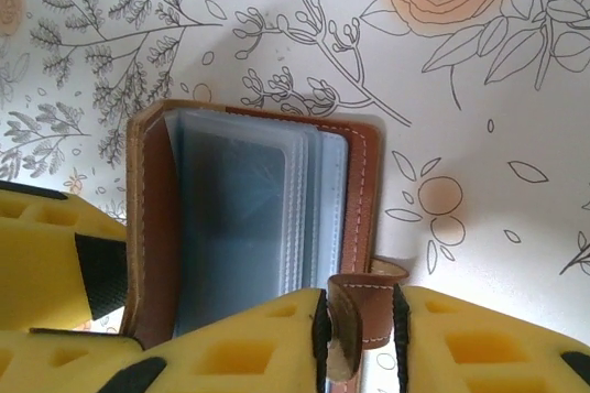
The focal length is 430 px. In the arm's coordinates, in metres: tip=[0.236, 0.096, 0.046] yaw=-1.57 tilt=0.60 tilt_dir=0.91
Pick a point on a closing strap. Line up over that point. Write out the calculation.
Closing strap: at (369, 303)
Going straight down, the gripper lands at: (418, 254)
Offset right in the picture ≈ -0.005 m
Offset up in the picture ≈ -0.007 m
Picture right, in the arm's axes = (cos(yaw), sin(yaw)) = (cos(-1.57), sin(-1.57)) = (0.001, -1.000)
Picture up, in the arm's axes = (-sin(yaw), cos(yaw)) = (1.000, 0.001)
Move = offset right * picture right + offset up * picture up = -0.005 * (0.001, -1.000) + (-0.007) * (1.000, 0.001) = (-0.007, 0.005) m
Target = tip + move = (0.236, 0.096) + (-0.007, 0.005) = (0.229, 0.101) m
Length of the move = sqrt((-0.007)^2 + 0.005^2) = 0.009 m
Already lined up (within 0.02 m)? 0.009 < 0.02, so yes
